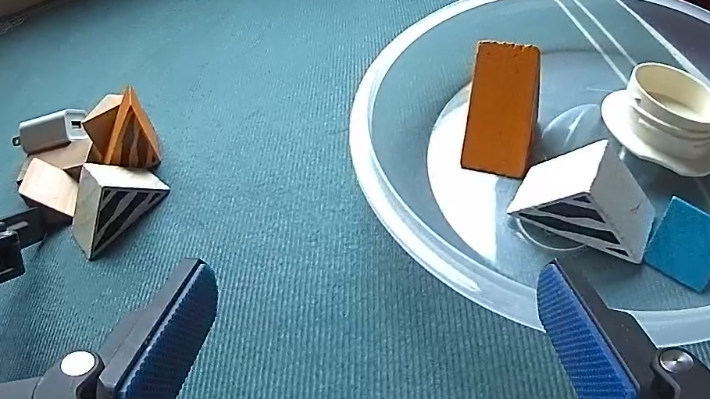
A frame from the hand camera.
Query: If something struck the blue tile located at [688, 244] on its left as seen in the photo, would the blue tile located at [688, 244] move toward the edge or the middle of the frame?
Result: the edge
Query: If this photo were rotated 90 degrees clockwise, would the blue tile located at [688, 244] be below or above the orange wedge located at [501, 108]?
Result: below
Query: Turn the image a quarter turn counterclockwise. Which of the striped white prism located at [585, 208] or the cream ribbed cap located at [675, 119] would then be further left?
Result: the cream ribbed cap
